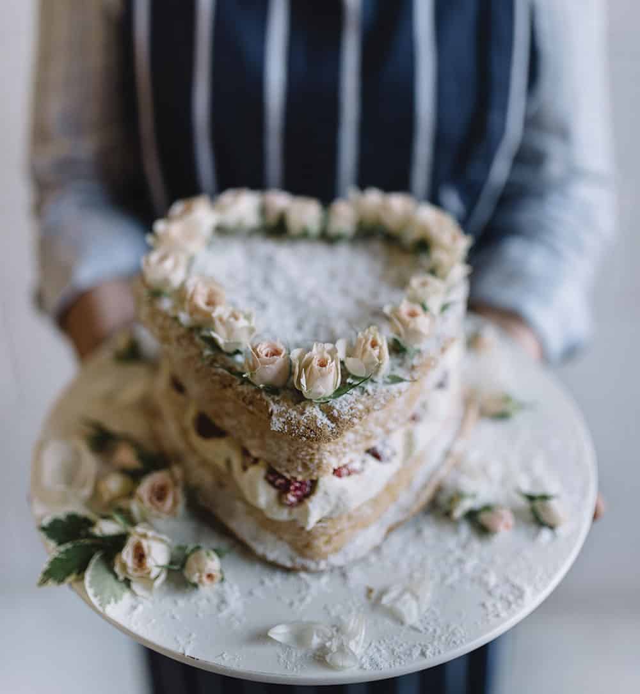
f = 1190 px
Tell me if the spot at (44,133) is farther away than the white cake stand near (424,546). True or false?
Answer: True
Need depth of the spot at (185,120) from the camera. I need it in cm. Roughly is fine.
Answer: 76 centimeters
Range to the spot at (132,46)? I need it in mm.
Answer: 763 millimeters
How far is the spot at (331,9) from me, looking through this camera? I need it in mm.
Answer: 740 millimeters
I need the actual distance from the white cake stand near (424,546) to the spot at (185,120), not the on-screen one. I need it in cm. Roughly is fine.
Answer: 32 centimeters
